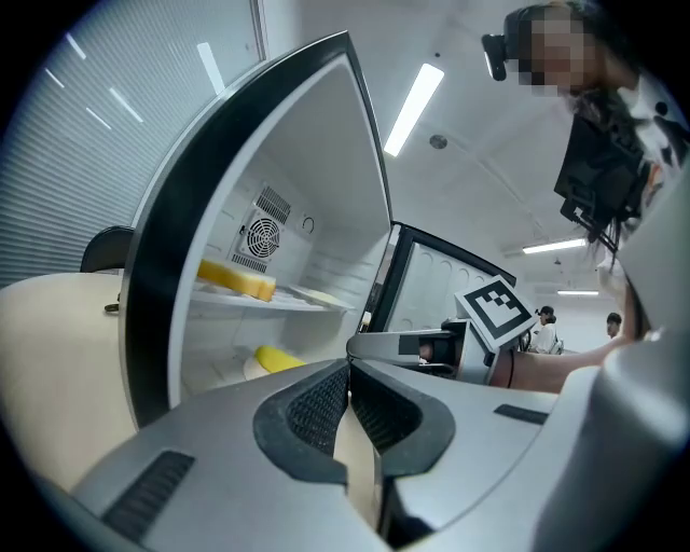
The spot at (297, 262) closer than the spot at (469, 246)? Answer yes or no.
yes
Estimate the distance from the camera to the spot at (413, 216). In meters, please. Round it.
roughly 2.9 m
quick q: the spot at (293, 303) under 0.4 m from the cam? Answer yes or no.
yes
ok so the spot at (405, 216) and the spot at (215, 246), which one is further away from the camera in this shot
the spot at (405, 216)
Depth estimate for the spot at (412, 201), please. In meters, please. Round it.
roughly 2.9 m
